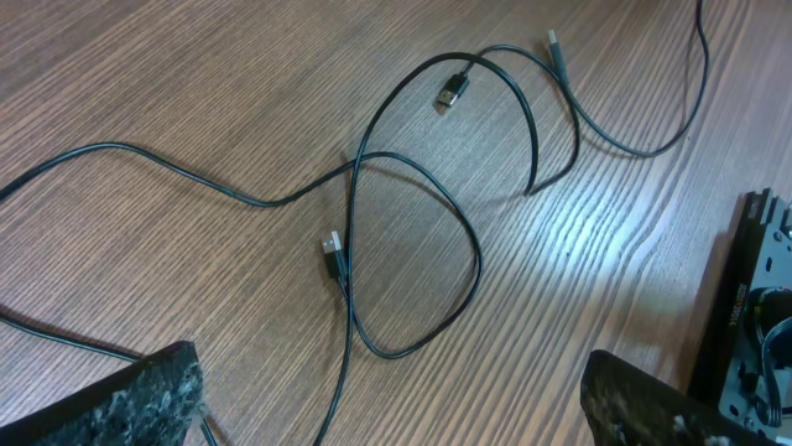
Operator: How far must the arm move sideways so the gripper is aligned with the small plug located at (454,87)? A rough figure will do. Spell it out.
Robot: right five centimetres
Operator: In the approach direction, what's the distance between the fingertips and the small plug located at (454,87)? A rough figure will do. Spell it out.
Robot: twenty-six centimetres
